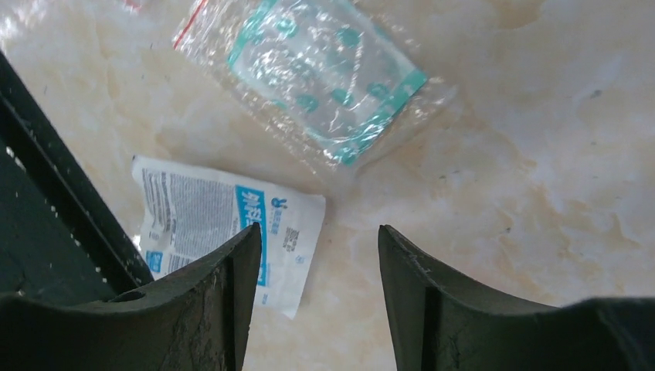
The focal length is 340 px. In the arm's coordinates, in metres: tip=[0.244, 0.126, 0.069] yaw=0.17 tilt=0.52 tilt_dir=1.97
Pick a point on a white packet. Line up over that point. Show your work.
White packet: at (205, 202)
Going straight down, the gripper lands at: (332, 186)
Gap right in the image: about -0.075 m
Gap up in the image: about -0.009 m
Image right, in the arm's axes = (cos(yaw), sin(yaw)) = (cos(0.17), sin(0.17)) = (0.986, 0.169)
Image up, in the arm's axes = (-sin(yaw), cos(yaw)) = (-0.169, 0.986)
Move = gap right * image right + gap up * image up = -0.075 * (0.986, 0.169) + (-0.009) * (-0.169, 0.986) = (-0.072, -0.022) m
Target = tip + move = (0.244, 0.126) + (-0.072, -0.022) = (0.172, 0.104) m
Distance to move = sqrt((-0.072)^2 + (-0.022)^2) = 0.075 m
Lined up before the move (within 0.02 m)? 0.075 >= 0.02, so no
